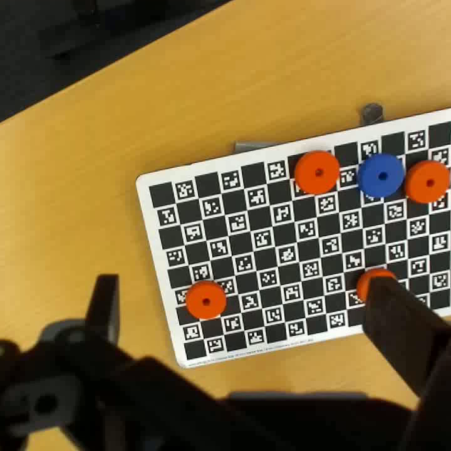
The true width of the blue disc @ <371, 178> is 38 mm.
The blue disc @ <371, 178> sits 386 mm from the camera.
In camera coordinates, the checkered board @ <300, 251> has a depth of 416 mm.
